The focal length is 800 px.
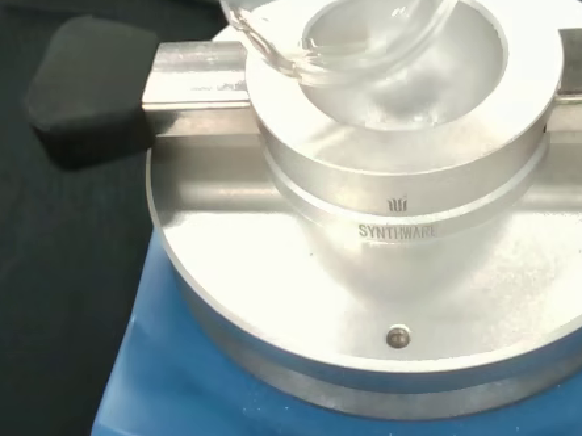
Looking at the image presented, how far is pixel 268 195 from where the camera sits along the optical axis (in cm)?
21.1

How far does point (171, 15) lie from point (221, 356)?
0.236 meters

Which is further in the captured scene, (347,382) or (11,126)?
(11,126)

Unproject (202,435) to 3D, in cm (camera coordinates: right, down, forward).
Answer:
(-2.2, 5.5, 20.6)

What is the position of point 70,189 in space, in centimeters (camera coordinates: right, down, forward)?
(-9.4, -1.2, 34.5)

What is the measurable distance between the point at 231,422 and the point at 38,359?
11.9 centimetres

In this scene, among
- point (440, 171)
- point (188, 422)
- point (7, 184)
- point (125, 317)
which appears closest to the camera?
point (440, 171)

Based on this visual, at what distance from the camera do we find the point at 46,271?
12.66 inches

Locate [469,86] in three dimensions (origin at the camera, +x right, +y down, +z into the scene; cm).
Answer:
(4.4, -3.2, 19.6)

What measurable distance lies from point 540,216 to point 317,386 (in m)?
0.070

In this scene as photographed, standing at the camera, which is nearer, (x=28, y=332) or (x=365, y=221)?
(x=365, y=221)

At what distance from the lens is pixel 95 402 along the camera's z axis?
0.285 m

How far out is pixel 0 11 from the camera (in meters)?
0.425

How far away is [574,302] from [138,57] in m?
0.125

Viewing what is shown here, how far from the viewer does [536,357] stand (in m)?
0.183

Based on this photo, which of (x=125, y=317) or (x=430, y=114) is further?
(x=125, y=317)

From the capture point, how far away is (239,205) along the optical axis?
0.211m

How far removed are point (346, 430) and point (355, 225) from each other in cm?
5.3

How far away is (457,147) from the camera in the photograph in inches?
7.05

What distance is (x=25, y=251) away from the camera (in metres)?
0.329

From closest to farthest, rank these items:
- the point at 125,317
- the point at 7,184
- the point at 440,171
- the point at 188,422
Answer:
1. the point at 440,171
2. the point at 188,422
3. the point at 125,317
4. the point at 7,184

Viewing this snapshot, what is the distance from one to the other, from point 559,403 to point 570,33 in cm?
9.3

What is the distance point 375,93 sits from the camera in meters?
0.199
